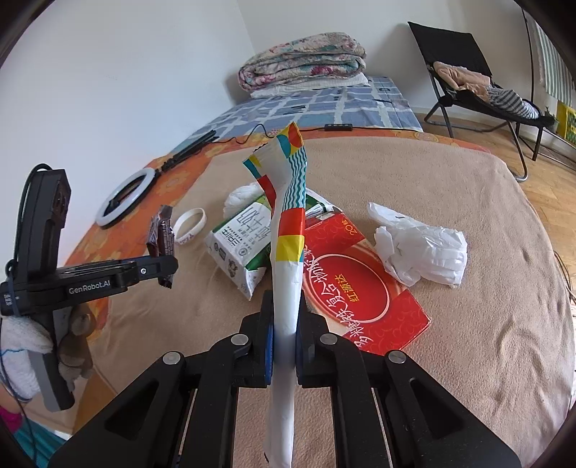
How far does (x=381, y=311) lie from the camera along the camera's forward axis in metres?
0.15

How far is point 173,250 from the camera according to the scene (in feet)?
0.64

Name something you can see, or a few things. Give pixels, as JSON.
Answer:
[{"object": "colourful paper bag", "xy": [288, 223]}]

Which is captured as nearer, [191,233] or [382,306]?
[382,306]

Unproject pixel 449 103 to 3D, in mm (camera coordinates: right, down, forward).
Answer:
(751, -613, 645)

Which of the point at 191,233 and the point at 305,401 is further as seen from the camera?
the point at 191,233

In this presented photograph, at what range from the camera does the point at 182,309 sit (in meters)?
0.23

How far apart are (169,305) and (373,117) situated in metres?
0.68

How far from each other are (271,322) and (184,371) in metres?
0.04

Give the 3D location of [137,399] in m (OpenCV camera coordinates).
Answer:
(-0.044, 0.049, 0.043)

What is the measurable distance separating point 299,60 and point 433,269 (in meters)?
1.25

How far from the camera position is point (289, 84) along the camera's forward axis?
1.02m

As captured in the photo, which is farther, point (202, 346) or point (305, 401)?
point (202, 346)

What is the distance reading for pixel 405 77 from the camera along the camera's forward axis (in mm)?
1081

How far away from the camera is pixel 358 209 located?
27.0 cm

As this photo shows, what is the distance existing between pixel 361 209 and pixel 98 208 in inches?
32.76

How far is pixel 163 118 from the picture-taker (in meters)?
0.79

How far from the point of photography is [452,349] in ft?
0.43
